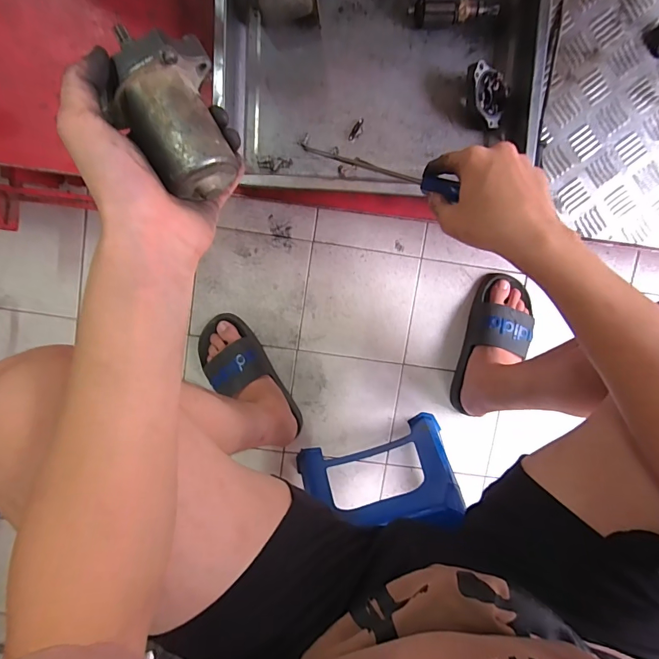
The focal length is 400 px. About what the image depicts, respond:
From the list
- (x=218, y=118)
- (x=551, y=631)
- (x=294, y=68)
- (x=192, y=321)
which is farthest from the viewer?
(x=192, y=321)

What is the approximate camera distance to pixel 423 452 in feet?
2.144

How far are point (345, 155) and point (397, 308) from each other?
12.05 inches

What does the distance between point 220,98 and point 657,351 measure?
1.628 ft

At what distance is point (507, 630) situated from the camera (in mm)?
337

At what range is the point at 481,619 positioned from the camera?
0.337m

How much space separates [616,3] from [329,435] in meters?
0.772

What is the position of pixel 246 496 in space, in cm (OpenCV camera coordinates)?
(-7.4, 14.8, 36.2)

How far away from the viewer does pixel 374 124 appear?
0.524 metres

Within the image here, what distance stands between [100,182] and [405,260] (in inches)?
22.82

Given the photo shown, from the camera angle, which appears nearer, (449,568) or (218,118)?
(218,118)

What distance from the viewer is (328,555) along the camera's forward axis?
0.406 meters

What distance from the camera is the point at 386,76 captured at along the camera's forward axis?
1.689ft

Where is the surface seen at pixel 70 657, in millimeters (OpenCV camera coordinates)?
(-140, 177, 223)

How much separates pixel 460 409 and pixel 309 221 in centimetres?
44.4

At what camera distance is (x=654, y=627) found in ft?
1.104

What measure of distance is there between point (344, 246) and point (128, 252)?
0.534m

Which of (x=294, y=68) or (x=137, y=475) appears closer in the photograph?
(x=137, y=475)

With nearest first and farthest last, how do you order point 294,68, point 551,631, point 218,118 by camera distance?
1. point 218,118
2. point 551,631
3. point 294,68

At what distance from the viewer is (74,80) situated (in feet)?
0.733

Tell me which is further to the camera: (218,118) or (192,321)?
(192,321)

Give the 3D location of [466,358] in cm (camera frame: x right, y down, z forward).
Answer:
(25.2, 5.3, 73.6)

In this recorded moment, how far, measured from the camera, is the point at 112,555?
0.235 m
